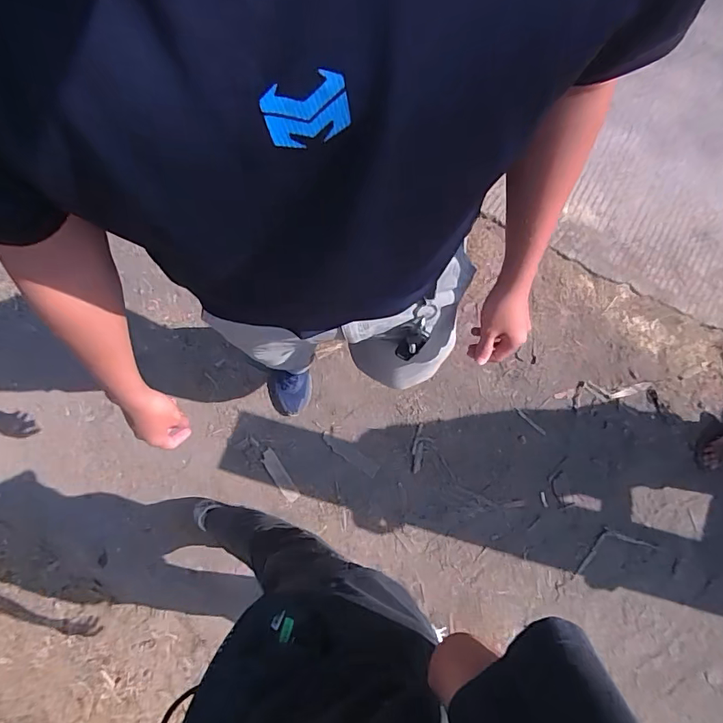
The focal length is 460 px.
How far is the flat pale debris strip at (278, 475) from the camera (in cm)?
146.0
